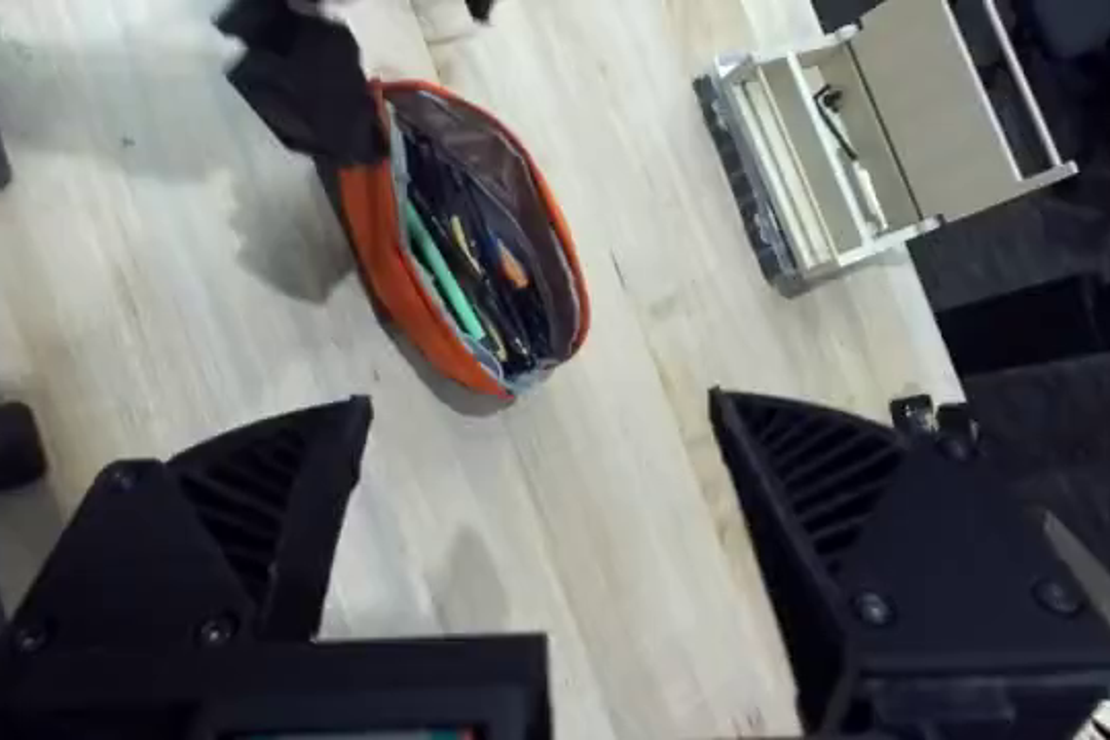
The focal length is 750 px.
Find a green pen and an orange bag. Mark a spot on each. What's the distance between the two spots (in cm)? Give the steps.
Green pen: pixel (451, 288), depth: about 50.8 cm
Orange bag: pixel (514, 264), depth: about 53.1 cm
Gap in the image plane: about 4.7 cm
Depth gap = 53.1 - 50.8 = 2.3 cm
Total distance = sqrt(gap in the image plane^2 + depth gap^2) = sqrt(4.7^2 + 2.3^2) = 5.2 cm
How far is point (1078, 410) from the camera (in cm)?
196.3
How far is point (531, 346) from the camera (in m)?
0.522
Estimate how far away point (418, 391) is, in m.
0.525
